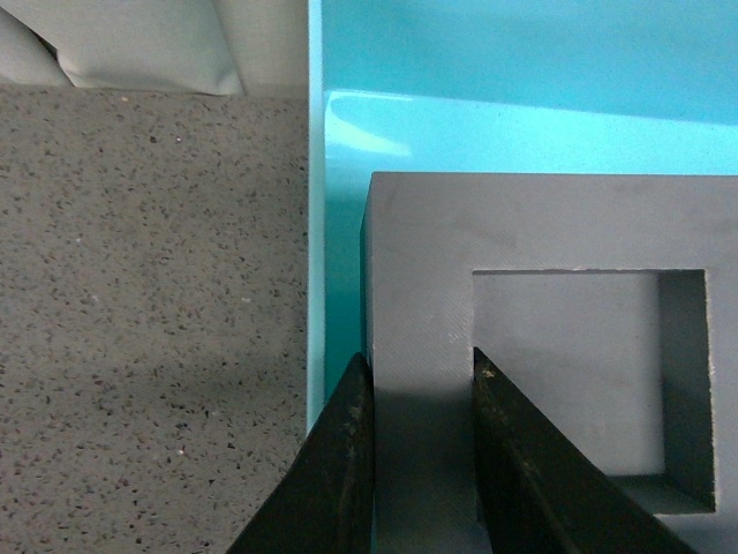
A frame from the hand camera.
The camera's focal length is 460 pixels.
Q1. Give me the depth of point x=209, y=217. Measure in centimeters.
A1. 21.7 centimeters.

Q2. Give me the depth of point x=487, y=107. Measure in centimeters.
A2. 25.7 centimeters.

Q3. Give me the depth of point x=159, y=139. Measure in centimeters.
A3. 22.3 centimeters.

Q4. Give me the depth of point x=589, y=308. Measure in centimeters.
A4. 10.5 centimeters.

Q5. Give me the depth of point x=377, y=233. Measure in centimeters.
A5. 9.2 centimeters.

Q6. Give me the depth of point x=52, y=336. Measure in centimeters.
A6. 19.1 centimeters.

